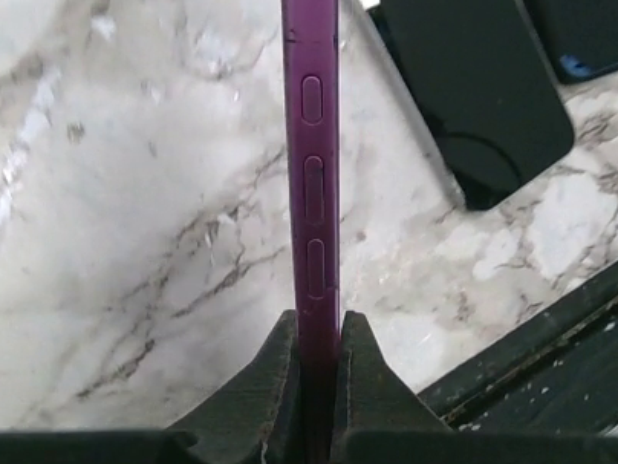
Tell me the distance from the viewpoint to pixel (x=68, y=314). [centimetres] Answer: Roughly 20.6 centimetres.
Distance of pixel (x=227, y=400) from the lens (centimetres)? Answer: Roughly 9.1 centimetres.
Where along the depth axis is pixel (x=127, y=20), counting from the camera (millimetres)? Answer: Roughly 214 millimetres.
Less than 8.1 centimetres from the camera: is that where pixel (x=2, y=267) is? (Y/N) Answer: N.
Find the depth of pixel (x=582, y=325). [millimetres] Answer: Roughly 276 millimetres.
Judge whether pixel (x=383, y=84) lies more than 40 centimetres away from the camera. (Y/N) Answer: N.
